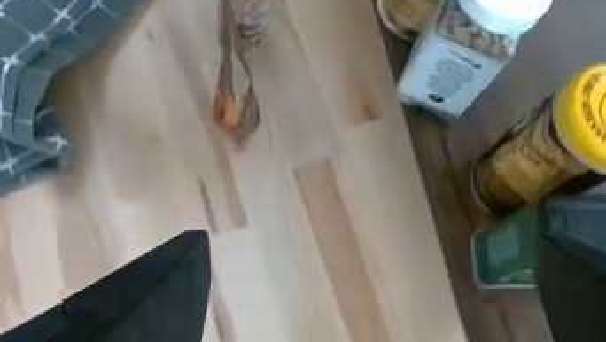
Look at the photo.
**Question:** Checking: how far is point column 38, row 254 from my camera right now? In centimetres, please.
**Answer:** 40.4 centimetres

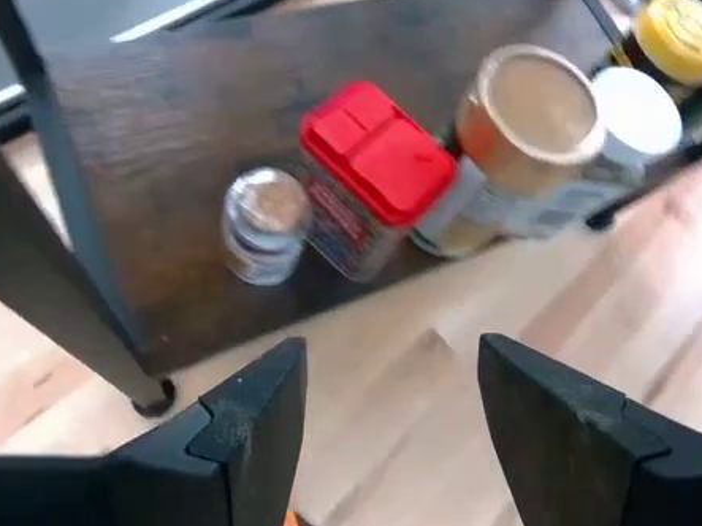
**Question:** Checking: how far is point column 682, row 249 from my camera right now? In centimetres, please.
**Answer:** 50.2 centimetres

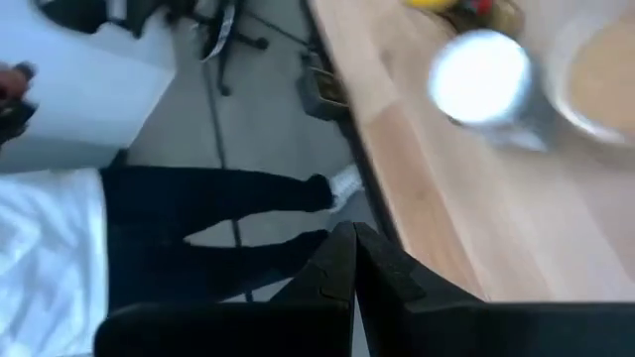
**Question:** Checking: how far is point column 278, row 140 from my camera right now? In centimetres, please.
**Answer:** 160.9 centimetres

